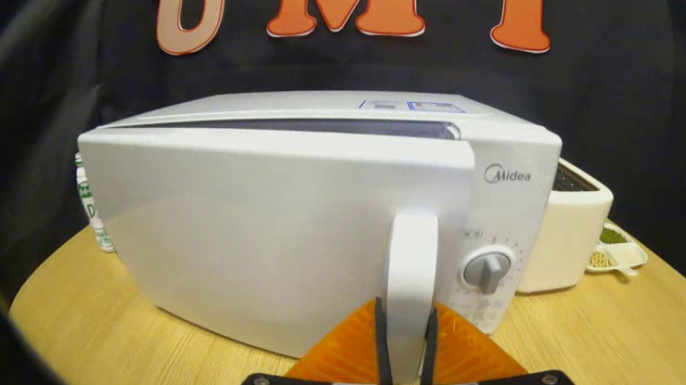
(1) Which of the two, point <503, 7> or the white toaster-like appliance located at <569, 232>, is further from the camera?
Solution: point <503, 7>
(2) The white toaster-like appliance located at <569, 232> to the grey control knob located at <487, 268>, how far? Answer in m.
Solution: around 0.155m
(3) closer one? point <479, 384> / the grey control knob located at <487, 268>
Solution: point <479, 384>
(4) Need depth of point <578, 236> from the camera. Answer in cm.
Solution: around 25.5cm
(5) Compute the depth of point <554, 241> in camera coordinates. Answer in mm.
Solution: around 264mm
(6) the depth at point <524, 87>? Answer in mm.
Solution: around 560mm
